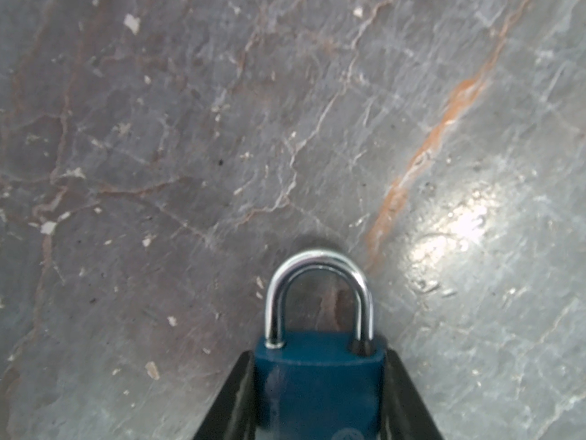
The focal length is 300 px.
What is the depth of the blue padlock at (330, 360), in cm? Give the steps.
Actual span ≈ 3.5 cm
Edges: (255, 359), (383, 362)
Span in pixels = √((383 − 255)² + (362 − 359)²) = 128 px
Distance from the camera = focal length × actual span ÷ span in pixels = 300 × 3.5 ÷ 128 = 8.2 cm
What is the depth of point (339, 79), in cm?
8.4
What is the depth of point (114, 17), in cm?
8.4
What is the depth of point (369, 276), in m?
0.09
